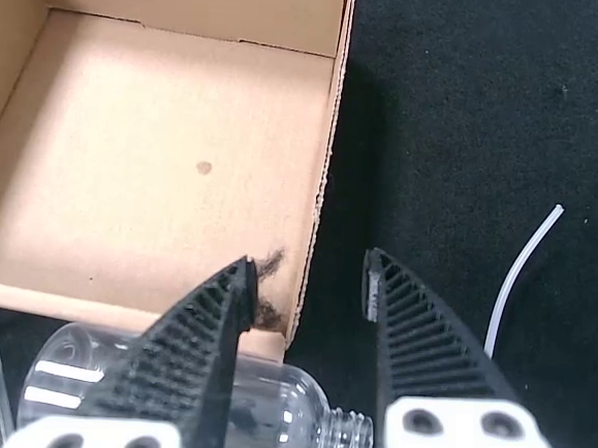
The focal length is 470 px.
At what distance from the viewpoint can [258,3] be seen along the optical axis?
0.20m

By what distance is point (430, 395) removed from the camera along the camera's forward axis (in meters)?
0.09

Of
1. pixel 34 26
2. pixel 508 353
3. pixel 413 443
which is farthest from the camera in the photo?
pixel 34 26

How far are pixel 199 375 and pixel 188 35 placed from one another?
0.19 metres

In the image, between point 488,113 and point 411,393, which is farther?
point 488,113

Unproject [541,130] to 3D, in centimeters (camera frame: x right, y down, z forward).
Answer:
(11.2, -4.3, 21.6)

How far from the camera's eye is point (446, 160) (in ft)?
0.69

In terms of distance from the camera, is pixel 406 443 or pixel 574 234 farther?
pixel 574 234

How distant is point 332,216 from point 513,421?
131 mm

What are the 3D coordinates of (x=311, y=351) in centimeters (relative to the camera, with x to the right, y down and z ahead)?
(0.5, 5.0, 18.6)

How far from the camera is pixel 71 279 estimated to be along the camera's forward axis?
196 millimetres

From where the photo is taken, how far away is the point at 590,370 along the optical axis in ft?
0.60

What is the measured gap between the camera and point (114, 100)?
221 mm

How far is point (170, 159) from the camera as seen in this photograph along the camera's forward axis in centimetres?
21.2

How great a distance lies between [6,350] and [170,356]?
0.13 meters

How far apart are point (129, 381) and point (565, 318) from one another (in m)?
0.17

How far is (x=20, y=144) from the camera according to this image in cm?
21.5
